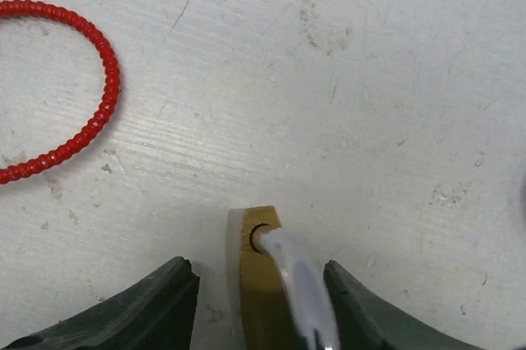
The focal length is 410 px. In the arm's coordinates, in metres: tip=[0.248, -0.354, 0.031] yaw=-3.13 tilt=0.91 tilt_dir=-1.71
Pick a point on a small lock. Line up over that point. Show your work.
Small lock: pixel (254, 300)
Going straight down, the gripper lands at: (255, 266)
Gap right in the image: about -0.003 m
Gap up in the image: about -0.010 m
Image right, in the arm's axes = (cos(yaw), sin(yaw)) = (cos(-3.13), sin(-3.13)) = (-1.000, -0.012)
Image up, in the arm's axes = (-sin(yaw), cos(yaw)) = (0.012, -1.000)
Move = gap right * image right + gap up * image up = -0.003 * (-1.000, -0.012) + (-0.010) * (0.012, -1.000) = (0.003, 0.010) m
Target = tip + move = (0.248, -0.354) + (0.003, 0.010) = (0.251, -0.344) m
Distance to move = sqrt(0.003^2 + 0.010^2) = 0.010 m
Lined up before the move (within 0.02 m)? 0.010 < 0.02, so yes
